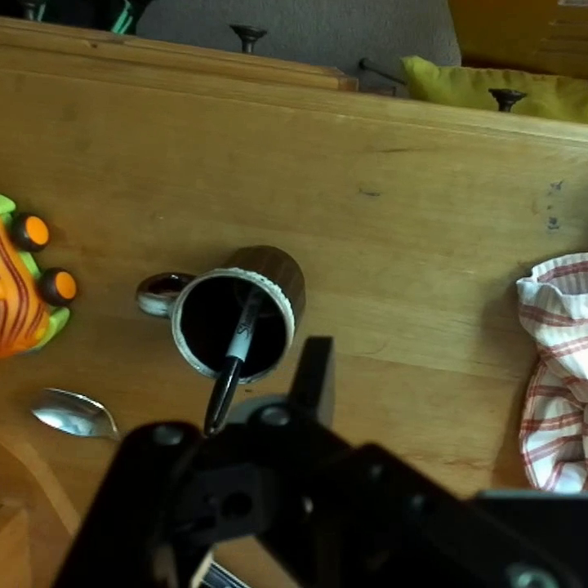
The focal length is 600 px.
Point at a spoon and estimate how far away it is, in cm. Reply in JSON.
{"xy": [74, 412], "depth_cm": 47.8}
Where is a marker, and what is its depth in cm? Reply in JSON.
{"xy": [234, 360], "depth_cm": 37.1}
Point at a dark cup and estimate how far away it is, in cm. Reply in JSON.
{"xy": [283, 278], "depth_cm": 38.2}
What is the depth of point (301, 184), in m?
0.419
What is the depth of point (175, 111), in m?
0.408
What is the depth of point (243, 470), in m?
0.112
